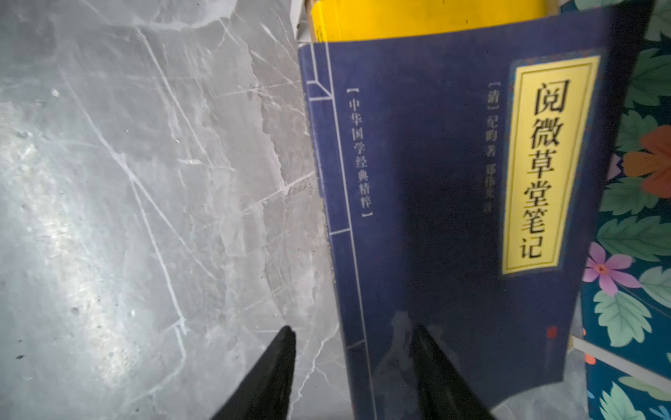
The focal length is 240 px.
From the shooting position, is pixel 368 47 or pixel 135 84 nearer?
pixel 368 47

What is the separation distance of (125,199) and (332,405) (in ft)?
0.615

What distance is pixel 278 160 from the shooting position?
0.149 meters

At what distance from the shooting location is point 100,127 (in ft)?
0.384

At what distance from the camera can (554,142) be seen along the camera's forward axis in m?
0.098

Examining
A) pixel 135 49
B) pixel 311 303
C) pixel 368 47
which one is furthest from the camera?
pixel 311 303

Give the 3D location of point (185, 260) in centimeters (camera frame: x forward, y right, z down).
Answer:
(13.5, -9.3, 3.0)

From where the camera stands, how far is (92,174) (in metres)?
0.117

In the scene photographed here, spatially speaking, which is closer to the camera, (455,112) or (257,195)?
(455,112)

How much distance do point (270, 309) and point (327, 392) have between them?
7.8 centimetres

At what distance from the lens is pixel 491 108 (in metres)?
0.090

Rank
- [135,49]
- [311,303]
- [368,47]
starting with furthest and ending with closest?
[311,303]
[135,49]
[368,47]

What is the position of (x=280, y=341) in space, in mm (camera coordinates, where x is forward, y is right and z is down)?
(86, -24, 47)

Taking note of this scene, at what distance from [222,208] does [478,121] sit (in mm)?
137

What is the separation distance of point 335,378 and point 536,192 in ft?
0.568

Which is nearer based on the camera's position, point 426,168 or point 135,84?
point 426,168

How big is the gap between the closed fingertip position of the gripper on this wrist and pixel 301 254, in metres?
0.074

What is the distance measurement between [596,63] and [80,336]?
0.866 feet

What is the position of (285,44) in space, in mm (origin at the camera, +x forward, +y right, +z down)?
(145, -37, -92)

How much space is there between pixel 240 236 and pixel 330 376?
0.389 ft

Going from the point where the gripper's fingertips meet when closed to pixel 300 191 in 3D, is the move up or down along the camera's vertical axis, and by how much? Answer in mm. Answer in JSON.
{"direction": "up", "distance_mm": 59}

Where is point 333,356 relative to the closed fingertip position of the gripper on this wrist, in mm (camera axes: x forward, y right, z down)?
(80, -10, 55)

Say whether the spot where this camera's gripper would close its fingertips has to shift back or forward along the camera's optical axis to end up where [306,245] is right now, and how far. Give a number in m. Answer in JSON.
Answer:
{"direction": "forward", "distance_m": 0.065}

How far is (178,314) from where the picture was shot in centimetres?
13.6

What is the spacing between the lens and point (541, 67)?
90mm

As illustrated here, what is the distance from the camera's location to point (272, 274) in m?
0.154

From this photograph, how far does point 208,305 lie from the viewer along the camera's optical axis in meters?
0.141
